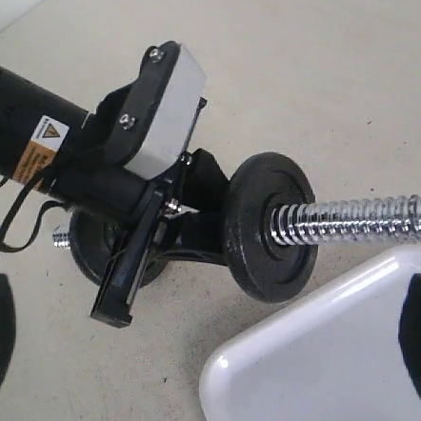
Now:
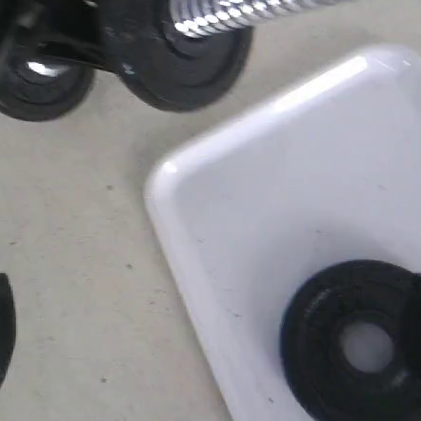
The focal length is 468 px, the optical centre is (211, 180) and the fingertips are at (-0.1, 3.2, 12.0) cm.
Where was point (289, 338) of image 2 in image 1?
out of view
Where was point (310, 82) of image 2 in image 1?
[355, 279]
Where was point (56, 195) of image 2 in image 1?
[114, 385]
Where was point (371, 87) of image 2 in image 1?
[408, 284]
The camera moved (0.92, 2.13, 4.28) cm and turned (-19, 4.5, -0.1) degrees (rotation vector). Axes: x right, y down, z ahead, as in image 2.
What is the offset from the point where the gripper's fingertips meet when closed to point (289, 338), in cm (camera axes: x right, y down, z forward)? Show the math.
In image 1: out of view, so can't triangulate
Estimated depth ≈ 26.4 cm
Right of the camera = (x − centre x) × depth ÷ focal length = (289 − 211) × 26.4 ÷ 468 = 4.4 cm
Down from the camera = (y − centre y) × depth ÷ focal length = (338 − 180) × 26.4 ÷ 468 = 8.9 cm
Offset = (right, down, depth) − fingertips = (4.4, 8.9, 26.4) − (-0.1, 3.2, 12.0) = (4.5, 5.7, 14.4) cm
Between the fingers? no
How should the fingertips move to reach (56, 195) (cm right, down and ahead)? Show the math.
In image 1: (114, 385)
Lens distortion: small
Without the rotation = (114, 385) rotated by (19, -4.5, 0.1) degrees = (84, 220)
Parallax in x = 84 − 56 = 28 px
Pixels from centre = 84 − 211 = -127 px
Depth = (focal length × move right − pixels from centre × move ahead) ÷ parallax = (468 × 0.92 − (-127) × 4.28) ÷ 28 = (430.56 − (-543.56)) ÷ 28 = 974.12 ÷ 28 = 34.8 cm
Right of the camera = (x − centre x) × depth ÷ focal length = (56 − 211) × 34.8 ÷ 468 = -11.5 cm
Down from the camera = (y − centre y) × depth ÷ focal length = (195 − 180) × 34.8 ÷ 468 = 1.1 cm
Offset = (right, down, depth) − fingertips = (-11.5, 1.1, 34.8) − (-0.1, 3.2, 12.0) = (-11.4, -2.1, 22.8) cm
Between the fingers? no
